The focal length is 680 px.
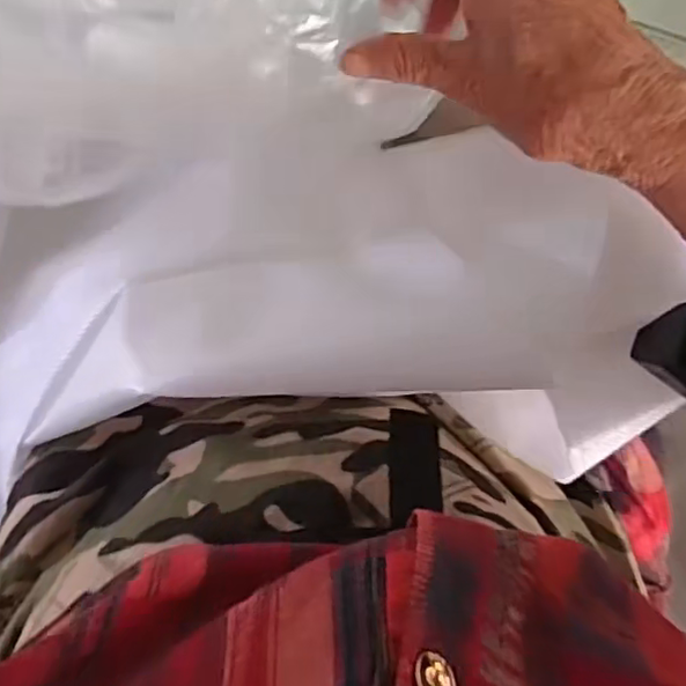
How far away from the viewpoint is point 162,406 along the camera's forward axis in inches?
16.50

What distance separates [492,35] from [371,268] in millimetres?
147

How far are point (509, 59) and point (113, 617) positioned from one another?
22.9 centimetres

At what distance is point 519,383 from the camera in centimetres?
34.4

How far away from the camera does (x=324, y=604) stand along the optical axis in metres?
0.232

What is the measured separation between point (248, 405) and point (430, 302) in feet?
0.408

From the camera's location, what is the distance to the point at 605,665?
0.261m

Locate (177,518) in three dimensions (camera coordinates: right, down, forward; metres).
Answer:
(-0.082, 0.082, 0.340)

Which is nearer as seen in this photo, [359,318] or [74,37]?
[74,37]

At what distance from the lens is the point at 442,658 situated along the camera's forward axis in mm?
222

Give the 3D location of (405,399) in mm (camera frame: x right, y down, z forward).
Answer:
(34, 29, 413)

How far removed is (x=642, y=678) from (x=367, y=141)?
0.921ft

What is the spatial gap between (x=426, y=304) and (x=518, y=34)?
15.0cm

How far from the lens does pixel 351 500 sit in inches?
13.14

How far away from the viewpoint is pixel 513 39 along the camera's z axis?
238 millimetres

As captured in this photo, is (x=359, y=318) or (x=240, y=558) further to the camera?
(x=359, y=318)

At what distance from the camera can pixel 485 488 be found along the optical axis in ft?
1.237

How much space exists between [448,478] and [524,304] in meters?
0.094

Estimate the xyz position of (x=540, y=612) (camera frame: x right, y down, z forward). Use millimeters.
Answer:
(64, 87, 256)

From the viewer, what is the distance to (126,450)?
39.1 cm
